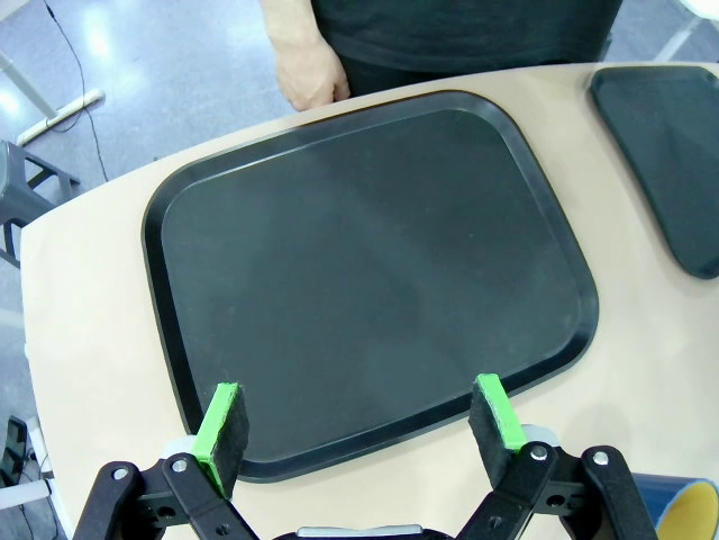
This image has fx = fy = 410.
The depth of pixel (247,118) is 1337 mm.
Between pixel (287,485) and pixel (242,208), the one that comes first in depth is pixel (287,485).
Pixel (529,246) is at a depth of 322 mm.
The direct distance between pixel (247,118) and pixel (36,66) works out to 1382 mm.
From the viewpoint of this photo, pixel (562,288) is 314 mm away.
